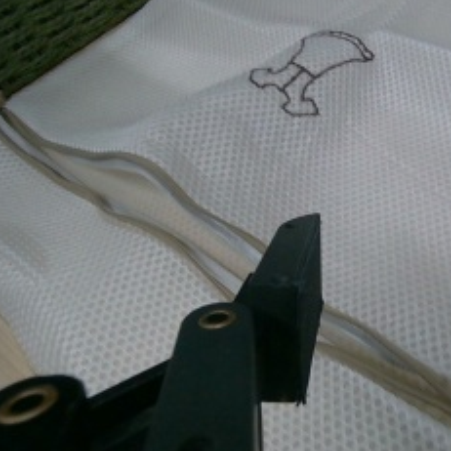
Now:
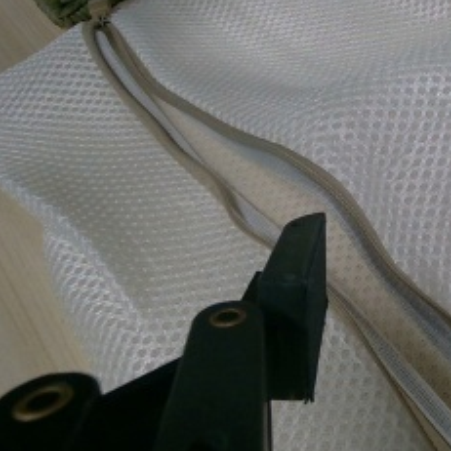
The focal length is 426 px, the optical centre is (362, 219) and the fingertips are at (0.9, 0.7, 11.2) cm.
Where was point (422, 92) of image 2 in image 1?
[209, 106]
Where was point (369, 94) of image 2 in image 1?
[175, 113]
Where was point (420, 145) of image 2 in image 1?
[211, 137]
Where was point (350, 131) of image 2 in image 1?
[161, 135]
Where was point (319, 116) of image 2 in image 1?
[143, 130]
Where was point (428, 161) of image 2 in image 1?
[218, 145]
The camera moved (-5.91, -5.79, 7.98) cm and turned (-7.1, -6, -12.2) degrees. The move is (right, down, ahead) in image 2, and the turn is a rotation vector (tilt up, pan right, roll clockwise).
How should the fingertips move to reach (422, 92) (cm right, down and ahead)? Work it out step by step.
Match in image 1: (209, 106)
Lens distortion: small
Corrected for the turn = (209, 106) rotated by (7.1, 6, 12.2) degrees = (285, 26)
Shift in x = 285 - 422 = -137 px
Pixels from centre = 285 - 362 = -77 px
Depth = (focal length * move right - pixels from centre * move ahead) / shift = (426 * (-5.91) - (-77) * 7.98) / (-137) = (-2517.66 - (-614.46)) / (-137) = -1903.2 / (-137) = 13.9 cm
Right of the camera = (x - centre x) * depth / focal length = (422 - 362) * 13.9 / 426 = 2.0 cm
Down from the camera = (y - centre y) * depth / focal length = (92 - 219) * 13.9 / 426 = -4.1 cm
Offset = (right, down, depth) - fingertips = (2.0, -4.1, 13.9) - (0.9, 0.7, 11.2) = (1.1, -4.8, 2.7) cm
If I closed now, would that point be between the fingertips? no
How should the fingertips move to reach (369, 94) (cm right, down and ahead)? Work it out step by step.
Match in image 1: (175, 113)
Lens distortion: small
Corrected for the turn = (175, 113) rotated by (7.1, 6, 12.2) degrees = (251, 27)
Shift in x = 251 - 369 = -118 px
Pixels from centre = 251 - 362 = -111 px
Depth = (focal length * move right - pixels from centre * move ahead) / shift = (426 * (-5.91) - (-111) * 7.98) / (-118) = (-2517.66 - (-885.78)) / (-118) = -1631.88 / (-118) = 13.8 cm
Right of the camera = (x - centre x) * depth / focal length = (369 - 362) * 13.8 / 426 = 0.2 cm
Down from the camera = (y - centre y) * depth / focal length = (94 - 219) * 13.8 / 426 = -4.0 cm
Offset = (right, down, depth) - fingertips = (0.2, -4.0, 13.8) - (0.9, 0.7, 11.2) = (-0.7, -4.7, 2.6) cm
If I closed now, would that point be between the fingertips? no
